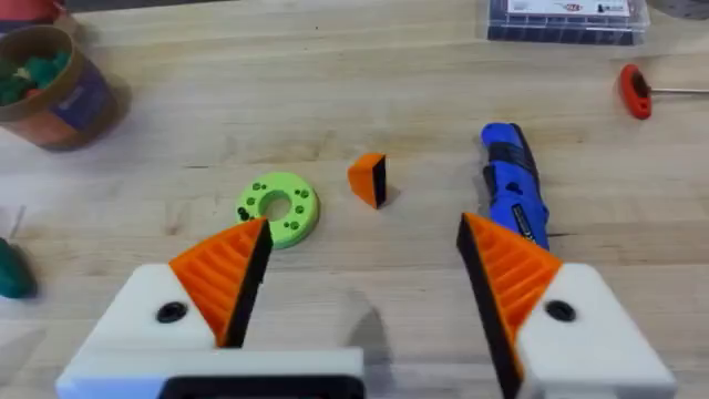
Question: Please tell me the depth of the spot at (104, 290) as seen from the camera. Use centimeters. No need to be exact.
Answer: Approximately 44 cm.

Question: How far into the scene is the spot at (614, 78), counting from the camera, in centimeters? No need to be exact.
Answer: Looks like 51 cm.

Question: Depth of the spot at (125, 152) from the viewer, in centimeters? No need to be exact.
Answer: Approximately 53 cm.

